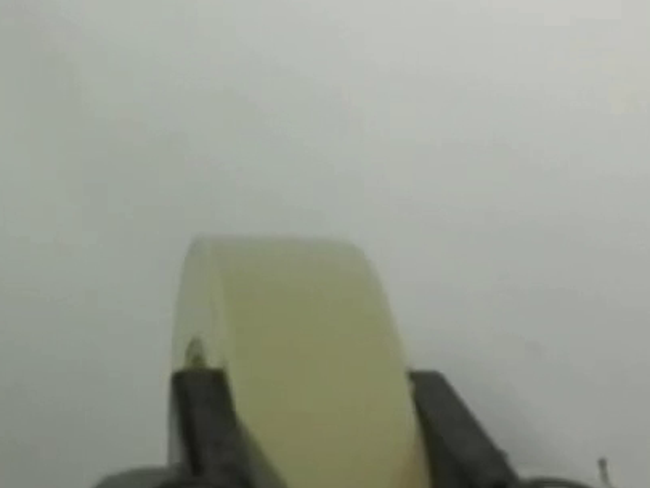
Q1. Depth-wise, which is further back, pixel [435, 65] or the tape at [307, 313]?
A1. pixel [435, 65]

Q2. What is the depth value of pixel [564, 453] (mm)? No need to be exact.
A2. 354mm

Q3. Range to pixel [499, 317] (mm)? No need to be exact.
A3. 346mm

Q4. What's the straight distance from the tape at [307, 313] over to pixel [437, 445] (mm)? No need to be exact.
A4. 29mm

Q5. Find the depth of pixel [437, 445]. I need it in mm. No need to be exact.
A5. 155mm

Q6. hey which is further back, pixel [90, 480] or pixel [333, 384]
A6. pixel [90, 480]

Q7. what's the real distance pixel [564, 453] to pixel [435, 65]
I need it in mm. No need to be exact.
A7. 117mm

